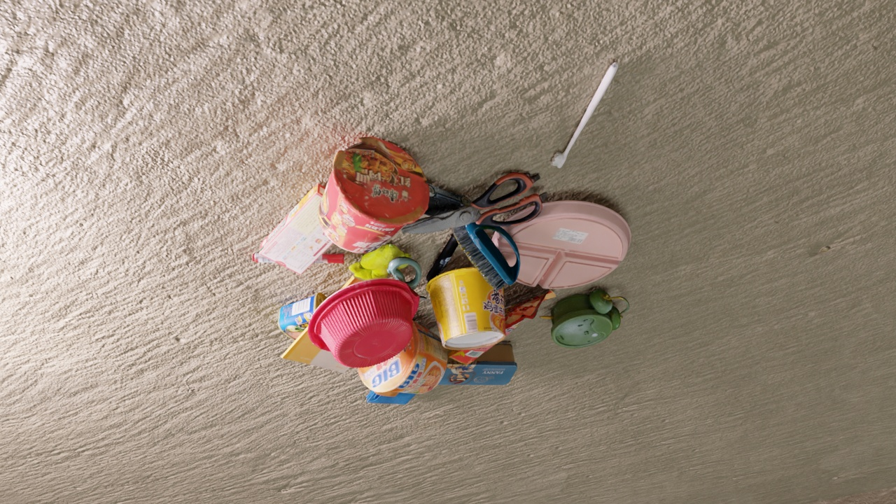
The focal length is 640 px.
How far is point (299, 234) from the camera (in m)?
0.959
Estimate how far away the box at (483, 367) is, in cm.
131.7
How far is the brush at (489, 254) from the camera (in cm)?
100.8
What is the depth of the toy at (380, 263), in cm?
106.1
